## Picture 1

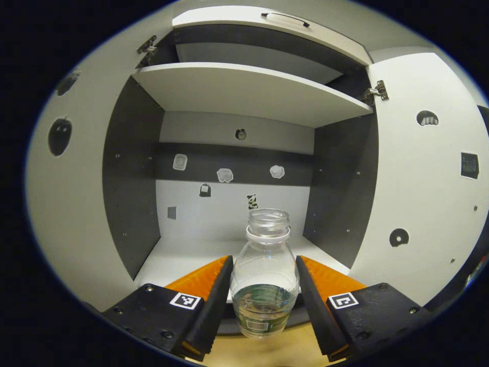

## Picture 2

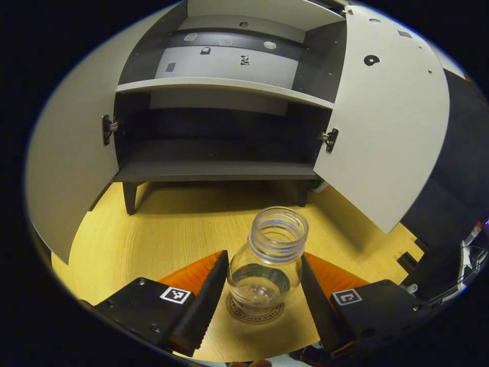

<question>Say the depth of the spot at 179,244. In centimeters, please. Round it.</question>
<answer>about 27 cm</answer>
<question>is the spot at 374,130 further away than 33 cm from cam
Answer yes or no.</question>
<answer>no</answer>
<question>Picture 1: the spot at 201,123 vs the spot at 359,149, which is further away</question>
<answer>the spot at 201,123</answer>
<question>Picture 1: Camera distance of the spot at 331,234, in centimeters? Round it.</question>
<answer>about 37 cm</answer>
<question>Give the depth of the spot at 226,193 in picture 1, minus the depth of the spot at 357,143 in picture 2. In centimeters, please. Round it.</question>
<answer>23 cm</answer>
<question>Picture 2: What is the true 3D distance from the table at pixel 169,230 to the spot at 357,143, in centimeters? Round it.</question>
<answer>about 40 cm</answer>
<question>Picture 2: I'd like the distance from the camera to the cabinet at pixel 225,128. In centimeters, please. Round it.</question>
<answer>about 49 cm</answer>
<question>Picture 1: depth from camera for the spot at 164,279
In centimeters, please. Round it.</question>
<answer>about 25 cm</answer>
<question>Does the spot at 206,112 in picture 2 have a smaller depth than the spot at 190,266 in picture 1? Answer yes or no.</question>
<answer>no</answer>
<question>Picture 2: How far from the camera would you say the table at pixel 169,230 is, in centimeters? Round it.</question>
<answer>about 29 cm</answer>
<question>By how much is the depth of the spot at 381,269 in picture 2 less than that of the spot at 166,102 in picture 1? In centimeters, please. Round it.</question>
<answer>12 cm</answer>
